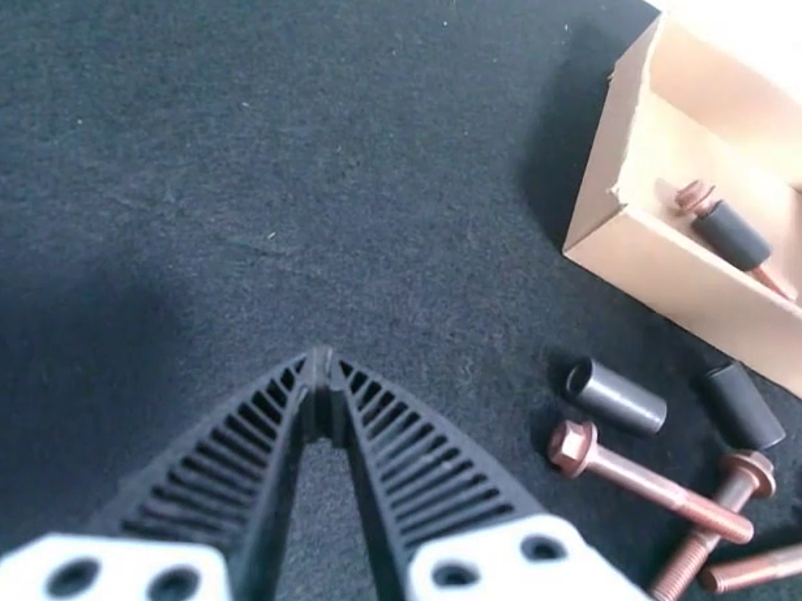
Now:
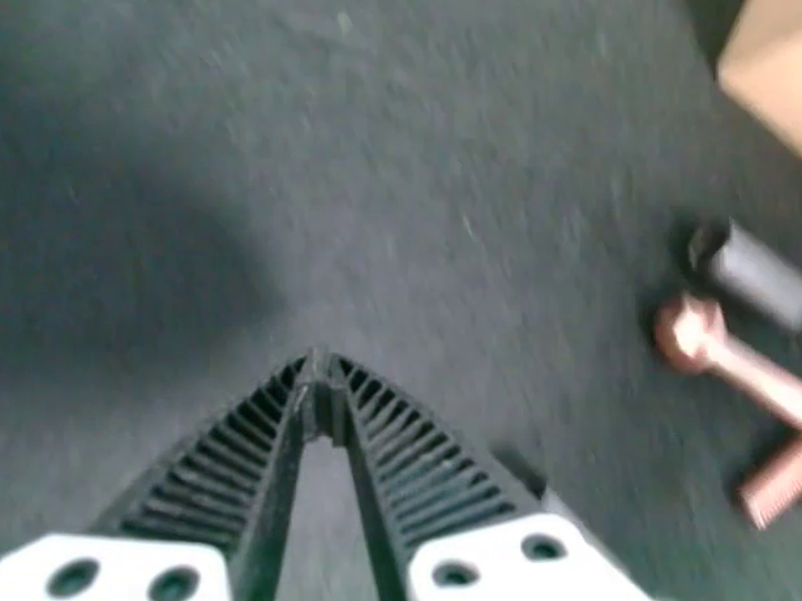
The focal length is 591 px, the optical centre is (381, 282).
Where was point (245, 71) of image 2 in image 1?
[198, 276]
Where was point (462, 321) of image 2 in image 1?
hidden
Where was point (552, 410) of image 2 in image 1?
hidden
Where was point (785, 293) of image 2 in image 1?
[646, 410]
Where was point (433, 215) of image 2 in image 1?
hidden
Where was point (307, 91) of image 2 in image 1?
[246, 287]
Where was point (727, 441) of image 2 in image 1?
[632, 548]
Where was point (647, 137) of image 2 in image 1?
[516, 301]
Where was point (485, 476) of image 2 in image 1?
on the gripper
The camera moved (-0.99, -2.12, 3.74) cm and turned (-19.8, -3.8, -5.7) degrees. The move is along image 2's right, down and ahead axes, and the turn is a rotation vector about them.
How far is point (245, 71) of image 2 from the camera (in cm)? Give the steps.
Same point in image 1: (198, 276)
Lens distortion: small
Without the rotation = (198, 276) rotated by (19.8, 3.8, 5.7) degrees = (241, 47)
Shift in y = 47 - 71 = -24 px
Pixels from centre = 47 - 282 = -235 px
Depth = (focal length * move down - pixels from centre * move ahead) / shift = (591 * (-2.12) - (-235) * 3.74) / (-24) = (-1252.92 - (-878.9)) / (-24) = -374.02 / (-24) = 15.6 cm
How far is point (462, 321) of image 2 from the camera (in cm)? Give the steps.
Same point in image 1: hidden, so can't triangulate
Estimated depth ~ 16.0 cm
